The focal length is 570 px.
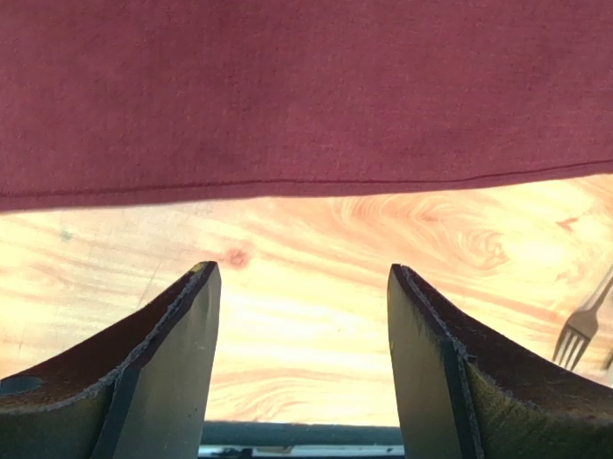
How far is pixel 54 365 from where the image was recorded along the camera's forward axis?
8.2 cm

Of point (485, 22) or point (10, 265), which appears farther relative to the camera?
point (485, 22)

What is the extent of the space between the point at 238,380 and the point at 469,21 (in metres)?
0.251

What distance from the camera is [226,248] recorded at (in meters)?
0.307

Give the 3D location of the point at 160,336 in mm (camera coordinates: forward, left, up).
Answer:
(93, 24, -17)

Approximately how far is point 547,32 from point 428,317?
285mm

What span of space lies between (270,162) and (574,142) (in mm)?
225

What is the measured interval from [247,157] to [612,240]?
13.35 inches

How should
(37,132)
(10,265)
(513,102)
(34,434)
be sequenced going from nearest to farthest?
(34,434)
(37,132)
(10,265)
(513,102)

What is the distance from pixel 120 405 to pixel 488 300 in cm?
39.8

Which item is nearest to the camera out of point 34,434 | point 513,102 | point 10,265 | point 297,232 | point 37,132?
point 34,434

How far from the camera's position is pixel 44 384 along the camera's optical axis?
71 millimetres

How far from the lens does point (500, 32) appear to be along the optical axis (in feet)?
1.031

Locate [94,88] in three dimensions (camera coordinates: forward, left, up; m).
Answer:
(0.237, 0.090, 0.060)

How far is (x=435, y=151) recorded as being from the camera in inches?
13.26

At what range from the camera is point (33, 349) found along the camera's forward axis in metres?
0.287

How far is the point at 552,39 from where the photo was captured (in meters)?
0.333

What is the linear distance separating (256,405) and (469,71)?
24.7 centimetres

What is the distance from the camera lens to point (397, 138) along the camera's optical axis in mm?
320

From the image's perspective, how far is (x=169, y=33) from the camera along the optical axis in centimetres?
23.9

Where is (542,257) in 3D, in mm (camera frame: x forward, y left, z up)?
(436, -180, -21)

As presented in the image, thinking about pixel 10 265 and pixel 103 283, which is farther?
pixel 103 283

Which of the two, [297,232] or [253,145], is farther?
[297,232]
